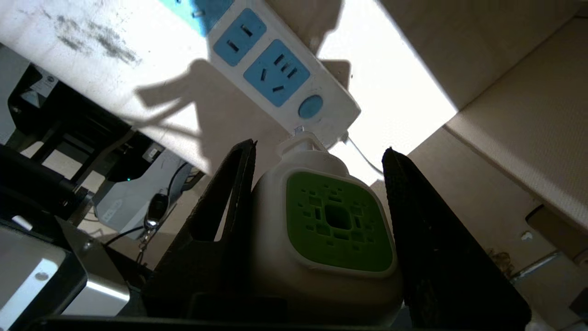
[INFO] depth reading for the power strip near (294, 87) (cm): 21
[INFO] sensor-to-round blue button near (310, 106) distance (cm): 22
[INFO] Distance (the power strip near (294, 87), the round blue button near (310, 106)) (cm): 2
[INFO] the surface at (501, 211) depth value (cm): 155
[INFO] 3D dist the surface at (339, 124) to the surface at (353, 259) (cm): 16
[INFO] the surface at (455, 38) distance from viewpoint (cm): 24
